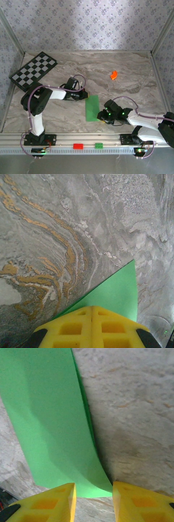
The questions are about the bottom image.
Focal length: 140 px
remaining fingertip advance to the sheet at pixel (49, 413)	3.0 centimeters
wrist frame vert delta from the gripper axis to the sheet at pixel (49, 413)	up: 4.2 centimeters
